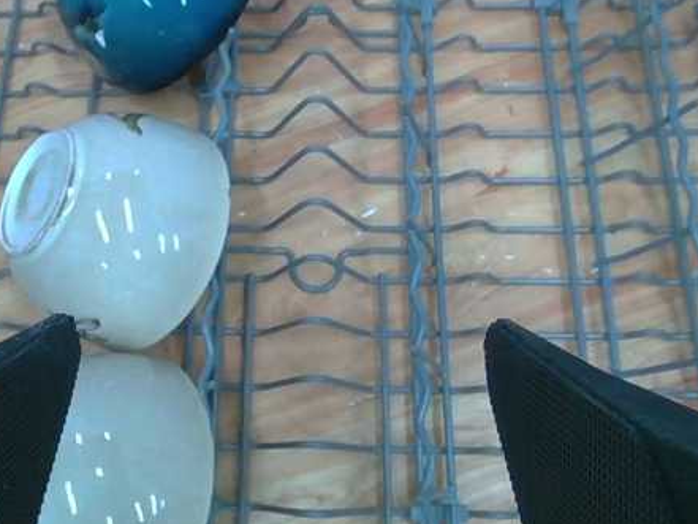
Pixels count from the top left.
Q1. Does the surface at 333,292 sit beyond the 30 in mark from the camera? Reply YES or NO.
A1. NO.

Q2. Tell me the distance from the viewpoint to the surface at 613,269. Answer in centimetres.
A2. It's roughly 37.8 cm from the lens.

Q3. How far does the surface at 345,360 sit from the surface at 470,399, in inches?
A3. Close to 2.6 in.

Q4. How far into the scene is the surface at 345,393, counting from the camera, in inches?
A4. It's roughly 13.9 in from the lens.

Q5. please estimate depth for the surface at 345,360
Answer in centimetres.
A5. 35.8 cm.

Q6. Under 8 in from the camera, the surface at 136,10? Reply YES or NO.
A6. NO.

